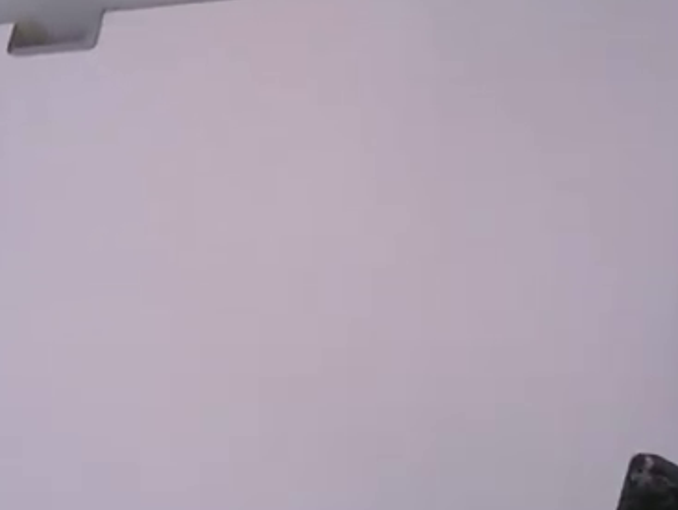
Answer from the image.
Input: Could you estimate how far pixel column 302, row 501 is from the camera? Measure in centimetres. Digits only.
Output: 31.2
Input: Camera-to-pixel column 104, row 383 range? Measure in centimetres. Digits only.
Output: 34.6
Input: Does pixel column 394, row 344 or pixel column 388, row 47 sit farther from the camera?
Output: pixel column 388, row 47
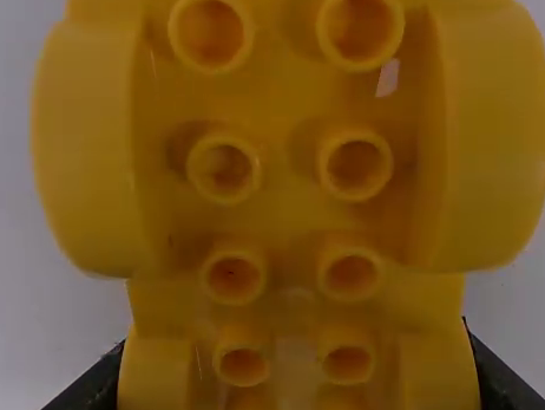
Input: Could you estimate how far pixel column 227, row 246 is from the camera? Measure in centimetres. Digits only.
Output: 6.9
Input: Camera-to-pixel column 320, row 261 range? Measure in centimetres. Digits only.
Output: 6.8
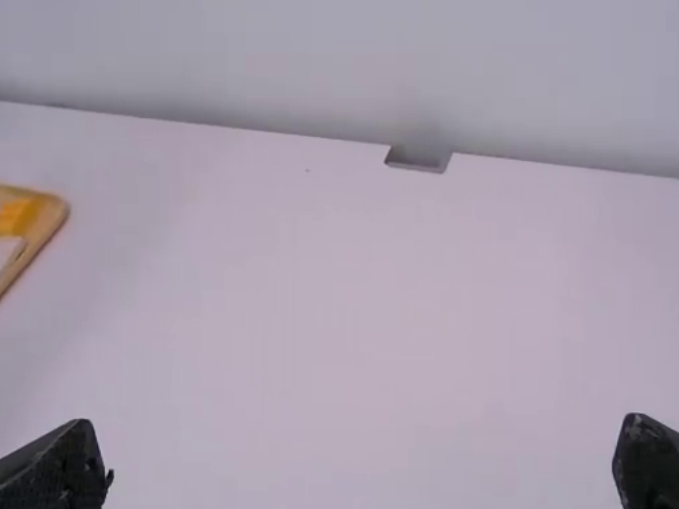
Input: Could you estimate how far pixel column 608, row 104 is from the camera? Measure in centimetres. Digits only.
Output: 45.2
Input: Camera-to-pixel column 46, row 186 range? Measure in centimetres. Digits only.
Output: 65.2
